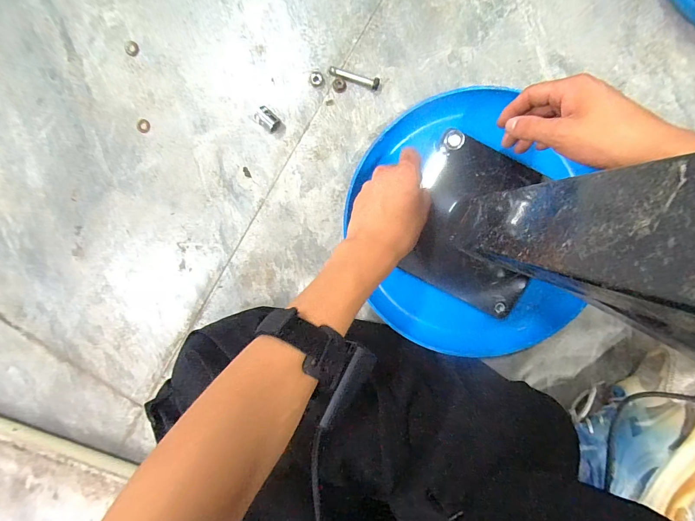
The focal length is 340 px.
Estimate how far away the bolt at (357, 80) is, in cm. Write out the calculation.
Edge pixels: (328, 72), (379, 85)
Physical span ≈ 6.1 cm
Span in pixels = √((379 − 328)² + (85 − 72)²) = 53 px
Distance from the camera = focal length × physical span / span in pixels = 340 × 6.1 / 53 = 39.1 cm
